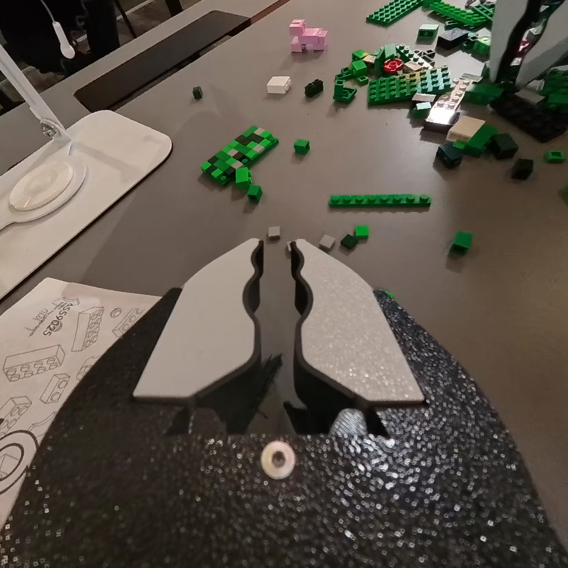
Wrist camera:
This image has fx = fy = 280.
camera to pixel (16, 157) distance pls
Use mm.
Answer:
313 millimeters.
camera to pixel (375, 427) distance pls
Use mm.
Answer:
65 millimeters.
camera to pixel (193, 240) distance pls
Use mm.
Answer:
206 millimeters.
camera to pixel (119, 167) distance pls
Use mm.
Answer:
260 millimeters.
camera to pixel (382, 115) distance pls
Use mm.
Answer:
230 millimeters.
